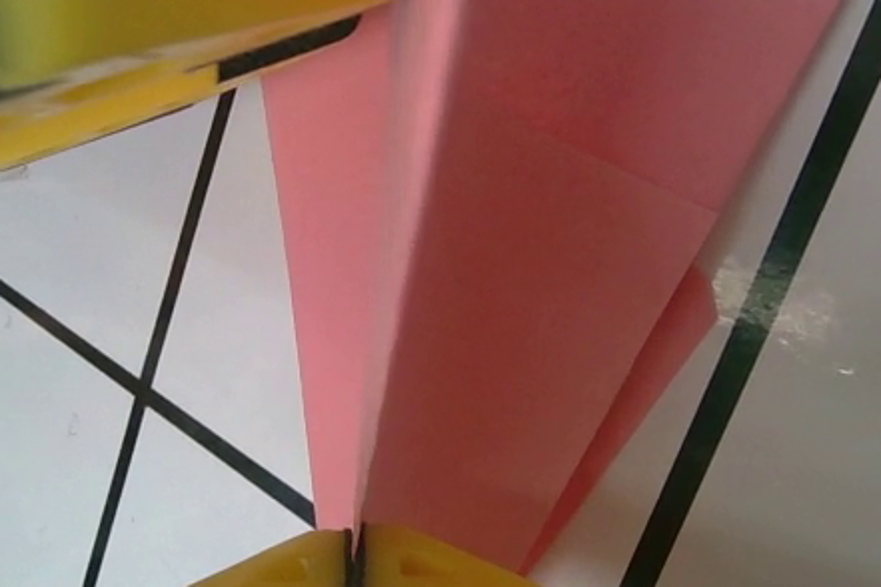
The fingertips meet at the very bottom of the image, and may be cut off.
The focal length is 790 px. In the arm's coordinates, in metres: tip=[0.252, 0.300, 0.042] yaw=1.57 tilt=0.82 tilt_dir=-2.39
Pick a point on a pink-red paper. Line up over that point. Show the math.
Pink-red paper: pixel (510, 164)
Where the gripper would land: (437, 543)
Error right in the image ≈ 0.016 m
Error up in the image ≈ 0.049 m
Image right, in the arm's axes = (cos(yaw), sin(yaw)) = (cos(1.57), sin(1.57)) = (0.001, 1.000)
Image up, in the arm's axes = (-sin(yaw), cos(yaw)) = (-1.000, 0.001)
Move = error right × image right + error up × image up = 0.016 × (0.001, 1.000) + 0.049 × (-1.000, 0.001) = (-0.049, 0.016) m
New position = tip + move = (0.252, 0.300) + (-0.049, 0.016) = (0.203, 0.316) m
Distance to move = √((-0.049)² + 0.016²) = 0.052 m
Lined up already (within 0.02 m)? 0.052 ≥ 0.02, so no
